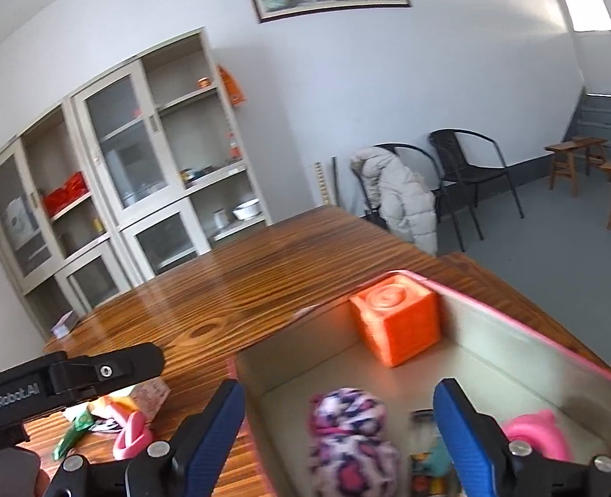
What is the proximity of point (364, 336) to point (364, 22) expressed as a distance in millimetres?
2449

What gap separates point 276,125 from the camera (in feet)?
6.62

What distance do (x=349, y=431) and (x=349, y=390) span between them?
0.04m

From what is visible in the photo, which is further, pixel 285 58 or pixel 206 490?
pixel 285 58

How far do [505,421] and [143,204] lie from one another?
178.0 cm

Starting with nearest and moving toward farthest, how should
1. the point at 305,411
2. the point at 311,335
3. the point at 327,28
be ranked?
1. the point at 305,411
2. the point at 311,335
3. the point at 327,28

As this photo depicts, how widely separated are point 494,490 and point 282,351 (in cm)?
23.2

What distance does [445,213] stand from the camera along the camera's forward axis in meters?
2.36

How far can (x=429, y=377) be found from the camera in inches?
9.02

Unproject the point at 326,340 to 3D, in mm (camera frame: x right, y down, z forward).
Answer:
(19, 84, 286)

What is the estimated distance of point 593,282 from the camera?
1.17m

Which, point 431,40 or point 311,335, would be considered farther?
point 431,40

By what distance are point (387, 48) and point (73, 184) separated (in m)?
2.27

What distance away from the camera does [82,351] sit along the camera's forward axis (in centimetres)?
55.5

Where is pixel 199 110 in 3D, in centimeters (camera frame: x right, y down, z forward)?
(-67.3, -87.5, 182.7)

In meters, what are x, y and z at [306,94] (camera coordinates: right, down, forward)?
(-0.014, -1.041, 2.008)

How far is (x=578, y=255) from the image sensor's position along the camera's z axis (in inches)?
55.07

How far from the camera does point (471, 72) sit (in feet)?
7.31

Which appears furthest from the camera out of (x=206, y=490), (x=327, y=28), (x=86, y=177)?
(x=327, y=28)

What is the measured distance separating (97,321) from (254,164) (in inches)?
60.91

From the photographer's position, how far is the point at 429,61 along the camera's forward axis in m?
2.13

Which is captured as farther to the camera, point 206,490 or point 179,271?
point 179,271

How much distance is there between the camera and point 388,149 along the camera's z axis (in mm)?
2142
